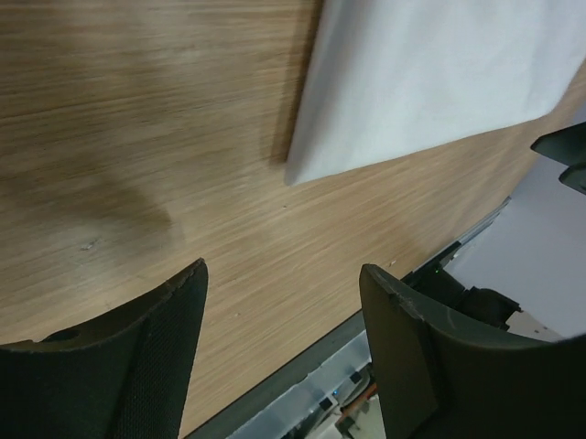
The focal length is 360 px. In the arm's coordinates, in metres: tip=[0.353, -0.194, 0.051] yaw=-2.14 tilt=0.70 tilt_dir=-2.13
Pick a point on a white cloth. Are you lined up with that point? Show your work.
White cloth: at (409, 77)
Going straight down, the gripper lands at: (235, 214)
Gap right in the image ≈ 0.077 m
Gap up in the image ≈ 0.052 m
Image right, in the arm's axes = (cos(yaw), sin(yaw)) = (cos(-2.14), sin(-2.14)) = (-0.539, -0.842)
Image up, in the arm's axes = (-sin(yaw), cos(yaw)) = (0.842, -0.539)
Move = gap right × image right + gap up × image up = 0.077 × (-0.539, -0.842) + 0.052 × (0.842, -0.539) = (0.002, -0.093) m
Target = tip + move = (0.353, -0.194) + (0.002, -0.093) = (0.355, -0.287) m
Length of the move = √(0.002² + (-0.093)²) = 0.093 m
Lined up (within 0.02 m)? 0.093 ≥ 0.02, so no
